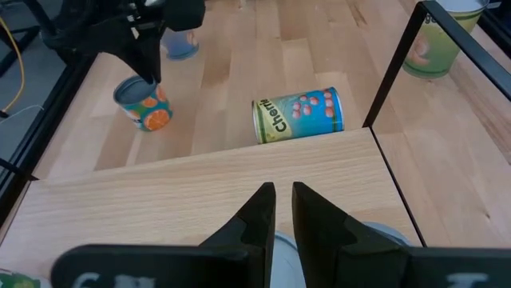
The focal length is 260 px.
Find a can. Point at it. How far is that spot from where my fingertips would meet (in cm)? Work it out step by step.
Where the fingertips would meet: at (281, 192), depth ~ 11.0 cm
Can: at (300, 115), depth ~ 28.7 cm
Ahead = object depth - fingertip depth = 28.7 - 11.0 = 17.7 cm
Right of the fingertips ~ 3.7 cm
Down from the fingertips ~ -5.3 cm
Total distance = sqrt(ahead**2 + right**2 + down**2) = sqrt(17.7**2 + 3.7**2 + (-5.3)**2) = 18.8 cm
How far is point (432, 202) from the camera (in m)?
0.273
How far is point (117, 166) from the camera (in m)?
0.361
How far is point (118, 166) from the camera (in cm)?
36.0
